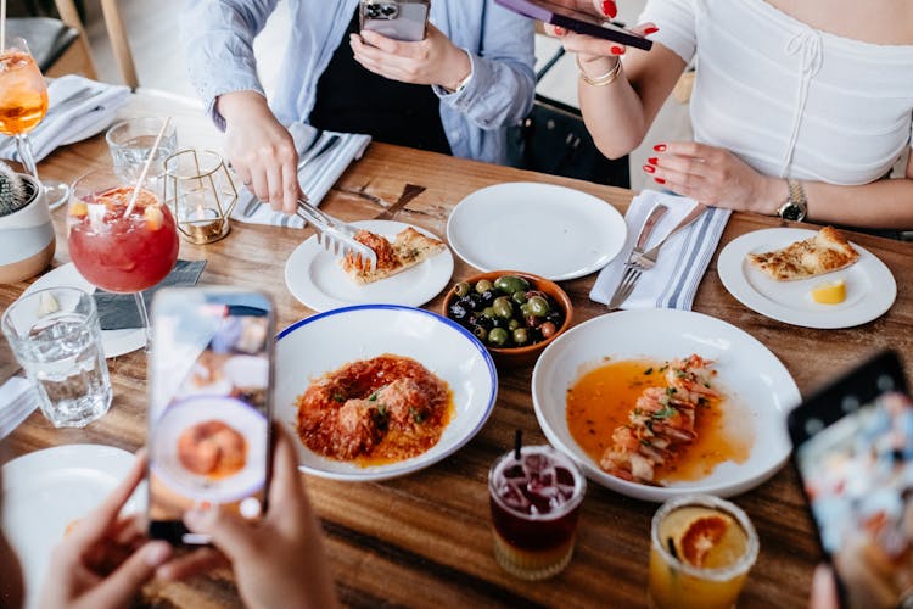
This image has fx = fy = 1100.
What's the range from the camera to the dark red drink in glass seen at column 535, row 510?
[A] 379 mm
[B] 173 mm
[C] 830 mm
=> C
What's the distance between the point at column 164, row 311 and the white bowl with blue rim seen at column 367, row 344?
[A] 312 mm
[B] 95 mm
[C] 172 mm
[D] 564 mm
=> A
Work out how far the point at column 230, row 251 is from the white napkin seen at column 671, row 257.
[A] 477 mm
[B] 224 mm
=> A
I'd like the distance from the camera to the white bowl with blue rim seen at column 367, row 344.
[A] 1054 mm
[B] 7746 mm
[C] 3984 mm
[D] 2049 mm
=> A
The point at column 230, row 251 vs the point at column 164, row 311: how much deeper into the scene is the first?
[A] 646 mm
[B] 438 mm
=> B
